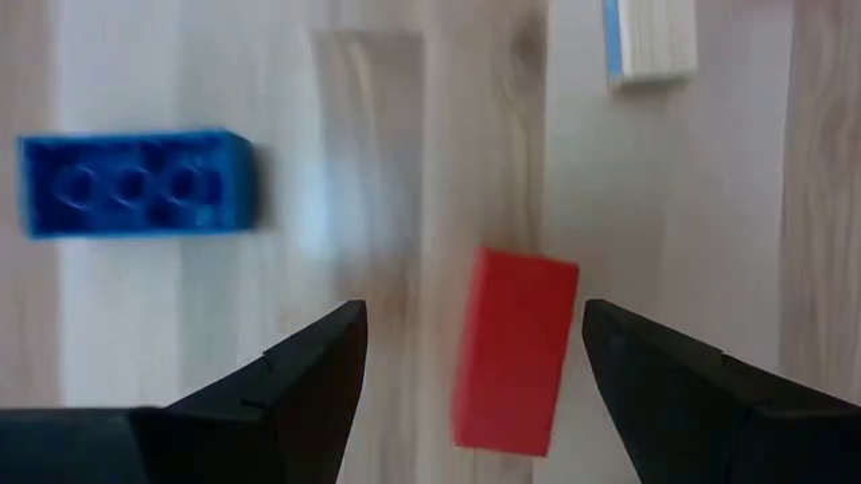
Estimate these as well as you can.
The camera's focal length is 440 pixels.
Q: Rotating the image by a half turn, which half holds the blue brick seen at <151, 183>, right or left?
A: right
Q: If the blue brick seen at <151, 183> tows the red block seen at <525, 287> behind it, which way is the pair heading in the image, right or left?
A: left
